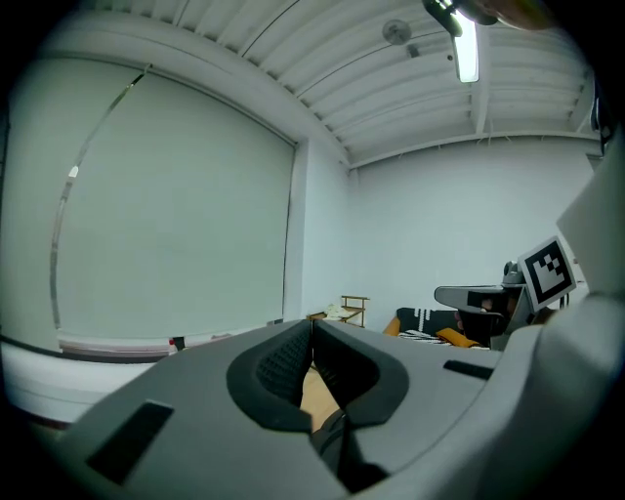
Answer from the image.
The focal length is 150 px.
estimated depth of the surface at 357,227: 246 centimeters.
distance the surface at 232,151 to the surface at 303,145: 96 centimeters.
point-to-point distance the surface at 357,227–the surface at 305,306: 164 centimeters.
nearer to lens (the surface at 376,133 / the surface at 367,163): The surface at 376,133.
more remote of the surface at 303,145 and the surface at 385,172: The surface at 385,172.
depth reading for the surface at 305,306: 141 centimeters.
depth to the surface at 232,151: 115 centimeters.
